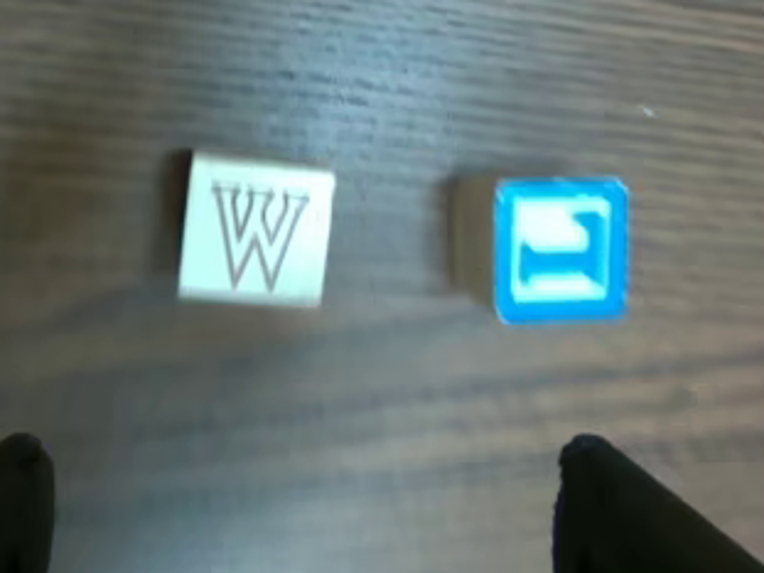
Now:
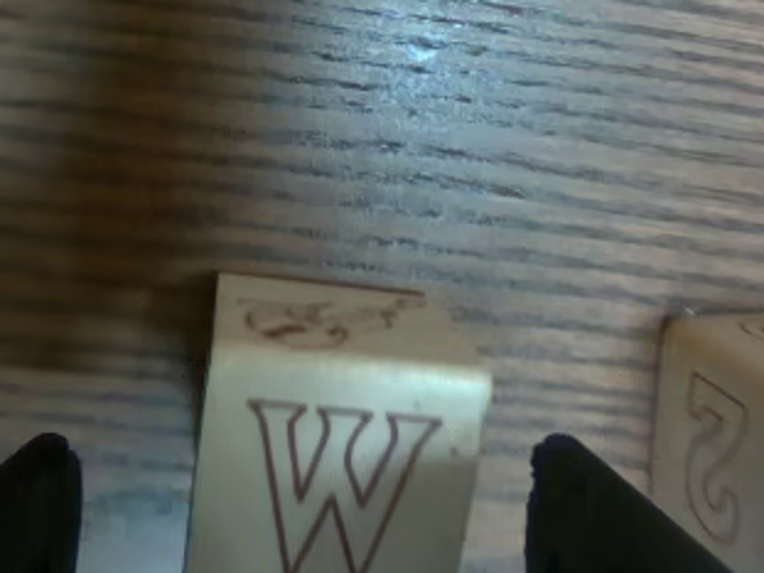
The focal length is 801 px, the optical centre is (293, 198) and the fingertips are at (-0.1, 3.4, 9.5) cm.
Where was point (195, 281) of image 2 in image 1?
[180, 154]
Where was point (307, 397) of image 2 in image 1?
[241, 183]
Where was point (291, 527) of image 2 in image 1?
[235, 254]
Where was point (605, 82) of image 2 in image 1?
[411, 38]
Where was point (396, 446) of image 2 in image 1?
[287, 210]
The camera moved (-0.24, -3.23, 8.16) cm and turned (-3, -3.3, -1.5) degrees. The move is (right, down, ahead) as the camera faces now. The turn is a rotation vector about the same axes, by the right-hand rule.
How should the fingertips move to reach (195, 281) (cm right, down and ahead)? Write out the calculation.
Same point in image 1: (180, 154)
Lens distortion: small
Corrected for the turn = (180, 154) rotated by (3, 3.3, 1.5) degrees = (228, 110)
Parallax in y = 110 - 281 = -171 px
Pixels from centre = 110 - 198 = -88 px
Depth = (focal length × move down - pixels from centre × move ahead) / parallax = (801 × (-3.23) - (-88) × 8.16) / (-171) = (-2587.23 - (-718.08)) / (-171) = -1869.15 / (-171) = 10.9 cm
Right of the camera = (x - centre x) × depth / focal length = (195 - 293) × 10.9 / 801 = -1.3 cm
Down from the camera = (y - centre y) × depth / focal length = (281 - 198) × 10.9 / 801 = 1.1 cm
From the fingertips = (right, down, depth) - fingertips = (-1.3, 1.1, 10.9) - (-0.1, 3.4, 9.5) = (-1.2, -2.3, 1.4) cm
Between the fingers? no
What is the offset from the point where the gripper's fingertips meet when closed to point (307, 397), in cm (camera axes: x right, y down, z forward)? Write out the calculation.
Same point in image 1: (241, 183)
Lens distortion: small
Corrected for the turn = (241, 183) rotated by (3, 3.3, 1.5) degrees = (288, 140)
Parallax in y = 140 - 397 = -257 px
Pixels from centre = 140 - 198 = -58 px
Depth = (focal length × move down - pixels from centre × move ahead) / parallax = (801 × (-3.23) - (-58) × 8.16) / (-257) = (-2587.23 - (-473.28)) / (-257) = -2113.95 / (-257) = 8.2 cm
Right of the camera = (x - centre x) × depth / focal length = (307 - 293) × 8.2 / 801 = 0.1 cm
Down from the camera = (y - centre y) × depth / focal length = (397 - 198) × 8.2 / 801 = 2.0 cm
From the fingertips = (right, down, depth) - fingertips = (0.1, 2.0, 8.2) - (-0.1, 3.4, 9.5) = (0.2, -1.4, -1.3) cm
Between the fingers? maybe
